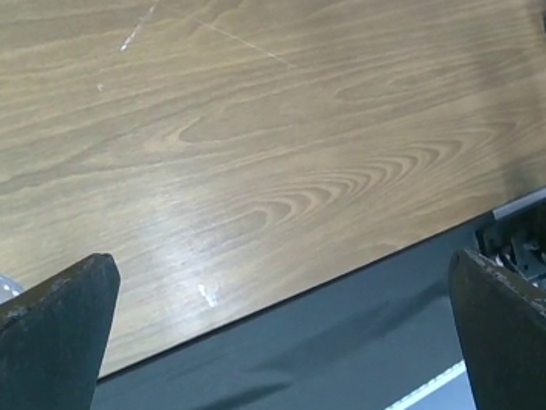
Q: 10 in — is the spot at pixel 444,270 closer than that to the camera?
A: no
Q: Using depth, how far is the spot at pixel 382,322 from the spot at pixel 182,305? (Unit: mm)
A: 185 mm
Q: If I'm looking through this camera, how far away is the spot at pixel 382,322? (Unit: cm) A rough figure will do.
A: 52 cm
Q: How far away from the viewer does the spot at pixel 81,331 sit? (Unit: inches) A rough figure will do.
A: 5 in
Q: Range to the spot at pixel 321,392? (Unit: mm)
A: 481 mm
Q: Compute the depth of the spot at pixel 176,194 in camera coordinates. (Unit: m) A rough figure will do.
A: 0.44 m
